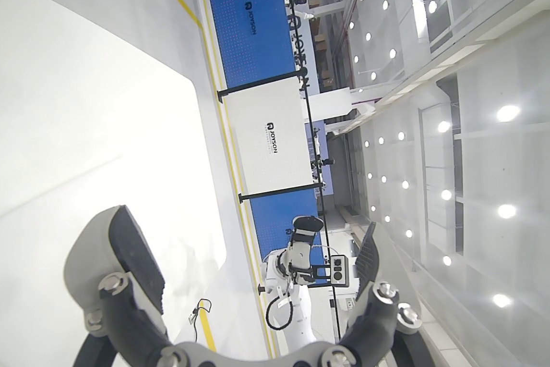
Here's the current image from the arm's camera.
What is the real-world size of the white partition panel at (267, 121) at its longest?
Somewhere around 1291 mm.
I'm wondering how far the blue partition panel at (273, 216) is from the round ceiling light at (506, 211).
Roughly 7126 mm.
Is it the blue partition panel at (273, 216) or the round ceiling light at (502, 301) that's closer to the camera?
The blue partition panel is closest.
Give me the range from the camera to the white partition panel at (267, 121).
Depth: 2884 mm.
